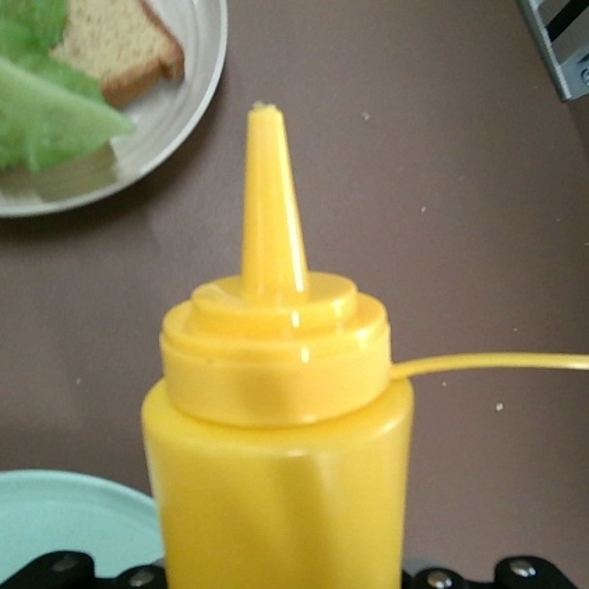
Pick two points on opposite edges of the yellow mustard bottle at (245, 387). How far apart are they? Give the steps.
Physical span ≈ 4.2 cm
Edge pixels: (154, 387), (411, 387)
Apparent span = 411 - 154 = 257 px
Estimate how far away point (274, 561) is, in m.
0.081
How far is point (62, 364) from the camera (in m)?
0.250
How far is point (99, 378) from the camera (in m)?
0.254
